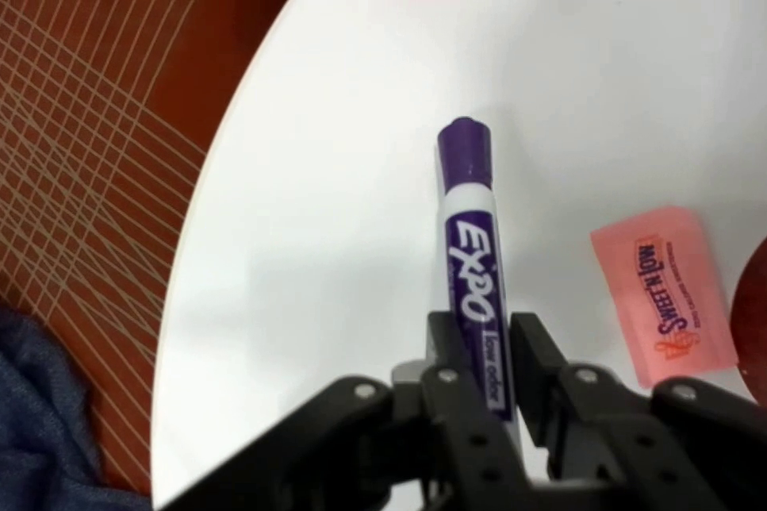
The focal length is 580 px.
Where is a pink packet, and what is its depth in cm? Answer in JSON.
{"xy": [651, 248], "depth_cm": 20.1}
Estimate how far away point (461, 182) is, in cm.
17.6
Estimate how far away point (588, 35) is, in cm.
20.1
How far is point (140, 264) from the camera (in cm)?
49.2
